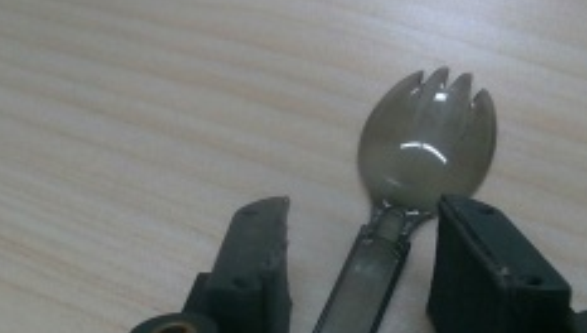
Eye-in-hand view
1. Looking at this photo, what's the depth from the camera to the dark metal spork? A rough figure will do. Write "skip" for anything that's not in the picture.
Approx. 13 cm.
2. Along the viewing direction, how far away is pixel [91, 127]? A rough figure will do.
Approx. 14 cm.
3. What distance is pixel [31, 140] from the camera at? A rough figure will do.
Approx. 14 cm.
